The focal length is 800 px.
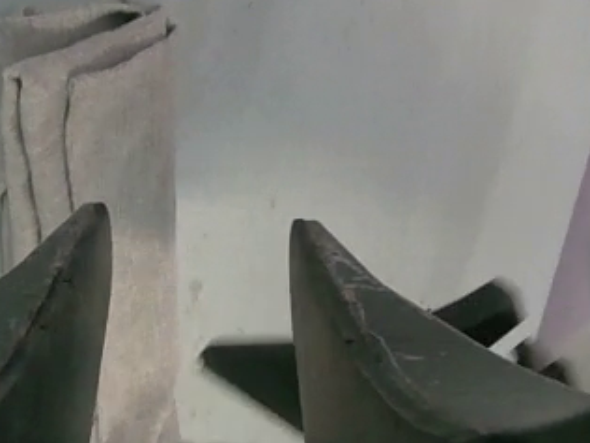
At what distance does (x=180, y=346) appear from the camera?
17.24 inches

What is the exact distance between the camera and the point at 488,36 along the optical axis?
63.8 cm

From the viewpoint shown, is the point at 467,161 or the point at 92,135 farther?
the point at 467,161

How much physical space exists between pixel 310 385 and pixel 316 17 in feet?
1.19

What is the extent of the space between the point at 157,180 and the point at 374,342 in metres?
0.28

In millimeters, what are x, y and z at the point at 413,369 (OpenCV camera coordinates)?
(11, 14, 82)

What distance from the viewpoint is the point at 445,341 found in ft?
0.30

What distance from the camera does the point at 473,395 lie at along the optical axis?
73 millimetres

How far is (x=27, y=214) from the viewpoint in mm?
300

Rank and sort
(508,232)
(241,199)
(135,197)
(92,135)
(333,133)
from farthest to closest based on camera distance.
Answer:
(508,232), (333,133), (241,199), (135,197), (92,135)

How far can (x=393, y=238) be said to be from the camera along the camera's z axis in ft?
1.97

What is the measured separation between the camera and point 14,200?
297 mm

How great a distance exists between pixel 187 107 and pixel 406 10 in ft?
0.67

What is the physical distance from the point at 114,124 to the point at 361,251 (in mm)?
284

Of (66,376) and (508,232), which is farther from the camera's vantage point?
(508,232)

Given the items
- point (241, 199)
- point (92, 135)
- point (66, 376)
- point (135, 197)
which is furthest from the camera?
point (241, 199)

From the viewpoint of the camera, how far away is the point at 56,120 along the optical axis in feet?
0.94

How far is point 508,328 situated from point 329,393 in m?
0.22

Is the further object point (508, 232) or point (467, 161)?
point (508, 232)

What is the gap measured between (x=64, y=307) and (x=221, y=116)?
320 millimetres

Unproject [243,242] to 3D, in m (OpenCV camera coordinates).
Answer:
(-0.030, 0.011, 0.457)

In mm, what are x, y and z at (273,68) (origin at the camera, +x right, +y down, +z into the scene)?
(-13, -84, 436)

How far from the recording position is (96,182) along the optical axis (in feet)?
1.05
